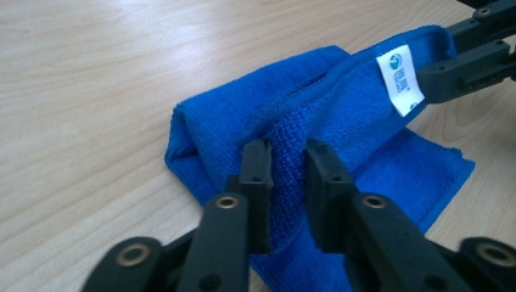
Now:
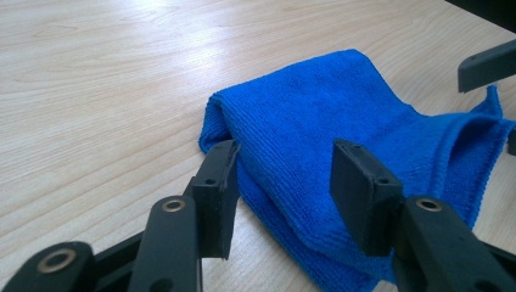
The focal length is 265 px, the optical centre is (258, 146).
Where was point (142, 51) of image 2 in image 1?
[105, 56]
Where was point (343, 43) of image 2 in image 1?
[326, 38]
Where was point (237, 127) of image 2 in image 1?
[203, 141]
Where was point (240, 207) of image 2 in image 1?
hidden
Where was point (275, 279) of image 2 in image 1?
out of view
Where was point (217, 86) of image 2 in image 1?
[188, 93]
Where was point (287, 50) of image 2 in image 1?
[266, 48]
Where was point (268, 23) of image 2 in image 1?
[245, 19]
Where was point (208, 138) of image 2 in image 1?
[174, 154]
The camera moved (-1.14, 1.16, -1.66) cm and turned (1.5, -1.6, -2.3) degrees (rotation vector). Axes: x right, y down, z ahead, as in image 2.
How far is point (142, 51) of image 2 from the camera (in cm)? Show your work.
Match in image 1: (105, 56)
Lens distortion: small
With the camera's turn undone = (105, 56) rotated by (-1.5, 1.6, 2.3) degrees = (119, 59)
Disparity in x = 119 - 142 = -23 px
Pixels from centre = 119 - 258 = -139 px
Depth = (focal length * move right - pixels from centre * move ahead) / disparity = (265 * (-1.14) - (-139) * (-1.66)) / (-23) = (-302.1 - 230.74) / (-23) = -532.84 / (-23) = 23.2 cm
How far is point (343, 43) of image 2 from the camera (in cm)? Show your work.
Match in image 1: (326, 38)
Lens distortion: small
With the camera's turn undone = (326, 38) rotated by (-1.5, 1.6, 2.3) degrees = (337, 48)
Disparity in x = 337 - 343 = -6 px, too small to triangulate
Depth: about 28.2 cm
